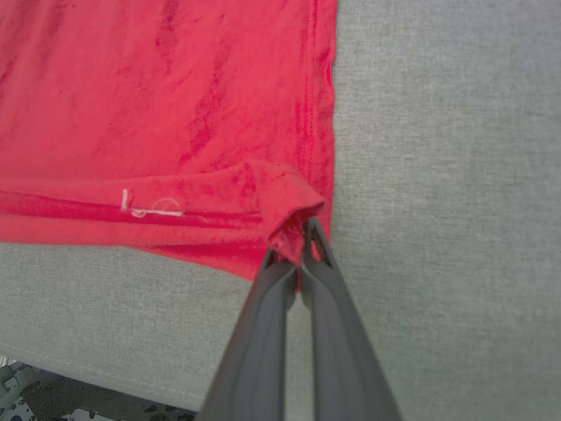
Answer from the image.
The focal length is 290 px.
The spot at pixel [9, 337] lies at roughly 0.20 m from the camera.
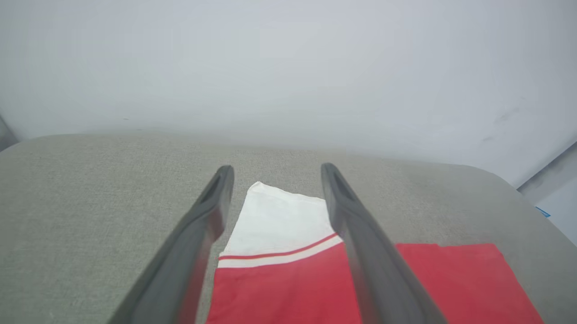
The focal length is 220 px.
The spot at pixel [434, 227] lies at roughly 0.37 m from the camera.
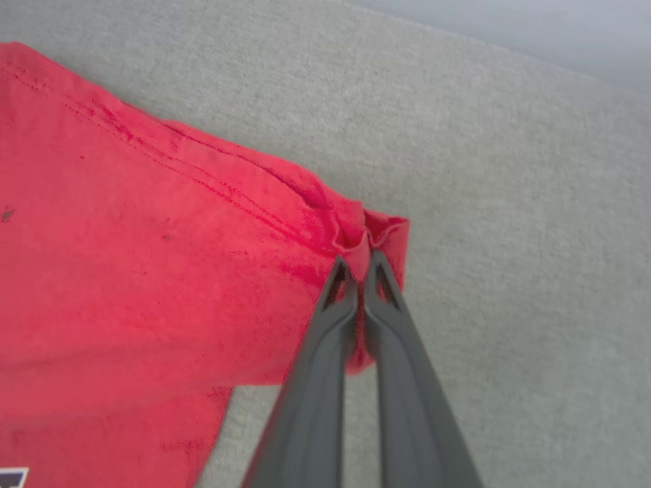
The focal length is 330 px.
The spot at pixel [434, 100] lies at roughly 0.19 m from the camera.
